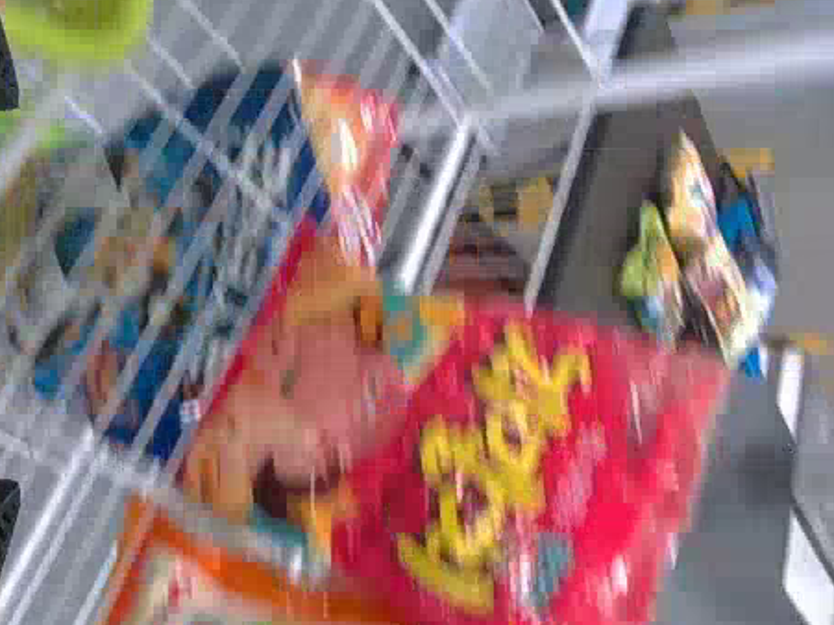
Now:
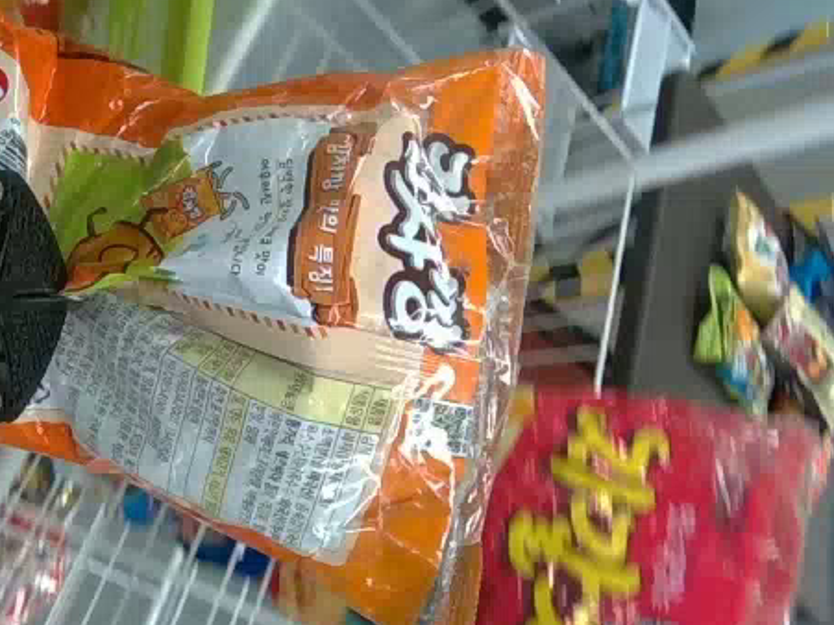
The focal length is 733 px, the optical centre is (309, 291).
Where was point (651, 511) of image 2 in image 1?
[564, 431]
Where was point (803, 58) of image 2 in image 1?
[774, 5]
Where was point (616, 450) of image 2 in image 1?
[539, 369]
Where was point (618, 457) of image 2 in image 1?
[540, 377]
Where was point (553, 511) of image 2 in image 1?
[469, 423]
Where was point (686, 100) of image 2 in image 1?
[649, 33]
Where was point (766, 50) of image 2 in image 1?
out of view
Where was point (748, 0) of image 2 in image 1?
out of view
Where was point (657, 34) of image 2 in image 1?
out of view
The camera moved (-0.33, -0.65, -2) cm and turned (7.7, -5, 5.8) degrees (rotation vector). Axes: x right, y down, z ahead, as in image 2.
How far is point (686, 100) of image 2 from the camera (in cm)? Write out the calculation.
In image 1: (649, 33)
Lens distortion: small
Corrected for the turn = (649, 33) rotated by (-7.7, 5, -5.8) degrees = (691, 95)
Shift in x = 691 - 686 = 5 px, too small to triangulate
Depth by eye ≈ 129.7 cm
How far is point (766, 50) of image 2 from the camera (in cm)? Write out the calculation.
In image 1: out of view, so can't triangulate
Depth by eye ≈ 197.8 cm
